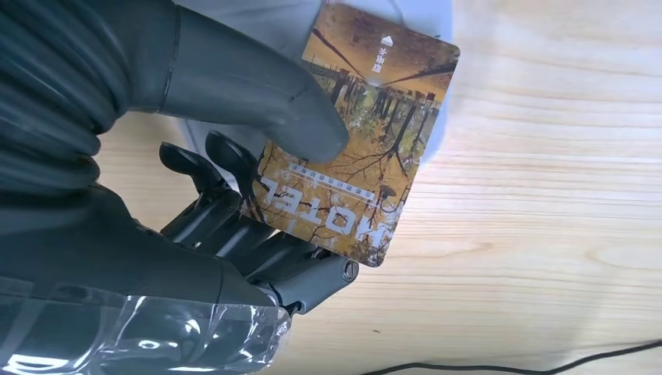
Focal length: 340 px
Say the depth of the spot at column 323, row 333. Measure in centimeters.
Around 30.3 cm.
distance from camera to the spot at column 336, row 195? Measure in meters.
Around 0.132 m.
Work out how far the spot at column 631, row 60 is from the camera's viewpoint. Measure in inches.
Around 5.8 in.
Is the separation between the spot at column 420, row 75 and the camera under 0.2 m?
Yep.
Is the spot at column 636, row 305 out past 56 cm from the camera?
Nope.
